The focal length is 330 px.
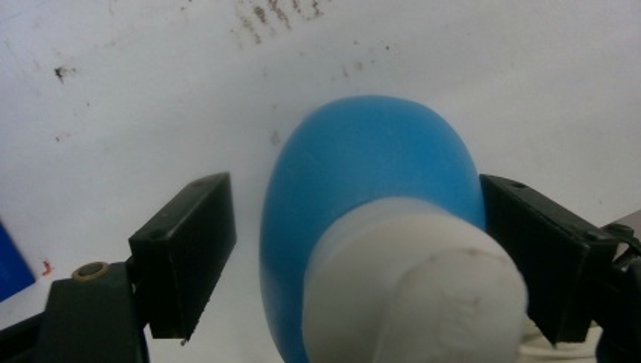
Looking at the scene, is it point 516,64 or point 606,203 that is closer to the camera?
point 516,64

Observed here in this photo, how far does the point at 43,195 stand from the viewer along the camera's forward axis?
0.223m

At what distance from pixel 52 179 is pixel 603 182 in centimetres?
39.6

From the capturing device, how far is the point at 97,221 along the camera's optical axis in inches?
8.97

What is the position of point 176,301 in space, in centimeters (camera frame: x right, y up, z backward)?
(-3.4, -2.8, -7.6)

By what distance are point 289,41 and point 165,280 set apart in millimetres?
183

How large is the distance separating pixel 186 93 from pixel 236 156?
53 millimetres

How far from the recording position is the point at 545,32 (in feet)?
0.735

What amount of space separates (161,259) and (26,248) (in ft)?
0.762

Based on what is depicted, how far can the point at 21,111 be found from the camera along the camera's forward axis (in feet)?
0.699

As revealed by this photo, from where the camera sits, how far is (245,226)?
0.772ft

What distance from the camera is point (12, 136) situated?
21.5 centimetres

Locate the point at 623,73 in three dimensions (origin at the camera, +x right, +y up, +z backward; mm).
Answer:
(215, 77, -232)

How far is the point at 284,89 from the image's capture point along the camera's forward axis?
221 millimetres

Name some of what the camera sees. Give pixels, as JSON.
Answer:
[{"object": "white cap", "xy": [378, 250]}]

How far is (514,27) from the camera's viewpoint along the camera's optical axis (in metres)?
0.223

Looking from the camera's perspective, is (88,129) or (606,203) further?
(606,203)
